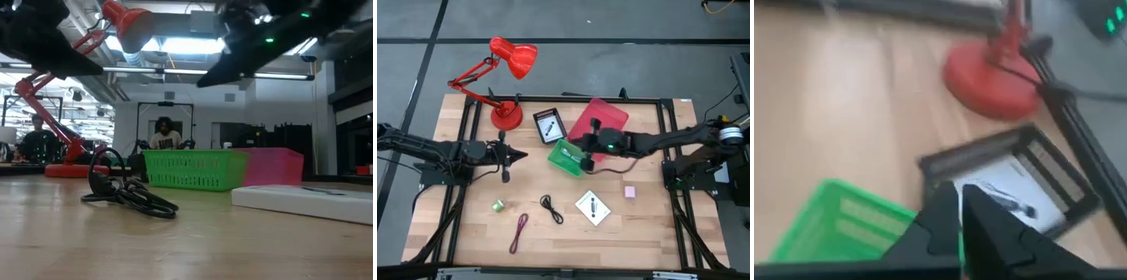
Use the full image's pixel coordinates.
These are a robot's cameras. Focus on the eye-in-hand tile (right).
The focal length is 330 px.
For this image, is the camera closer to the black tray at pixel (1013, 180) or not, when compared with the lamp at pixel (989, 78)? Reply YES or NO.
YES
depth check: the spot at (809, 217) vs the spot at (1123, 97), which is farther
spot at (1123, 97)
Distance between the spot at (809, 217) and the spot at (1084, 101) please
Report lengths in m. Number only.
2.442
